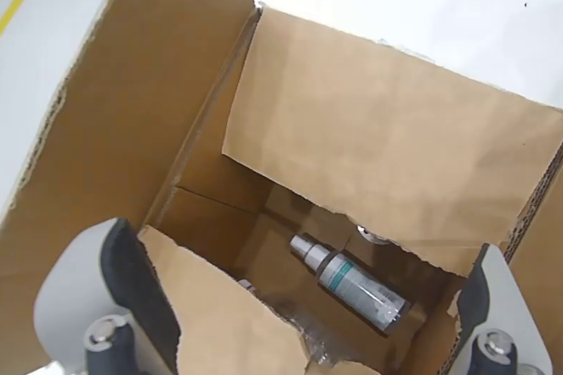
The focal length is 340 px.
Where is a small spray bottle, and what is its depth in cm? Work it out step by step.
Position in the image: (356, 285)
Endpoints: (292, 238), (397, 320)
Apparent size = sqrt((397 - 292)^2 + (320 - 238)^2) = 133 px
Actual size: about 13.6 cm
Depth = focal length * actual size / apparent size = 340 * 13.6 / 133 = 34.8 cm
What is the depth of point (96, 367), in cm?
7.0
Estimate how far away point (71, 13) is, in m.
1.411
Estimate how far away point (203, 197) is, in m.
0.304
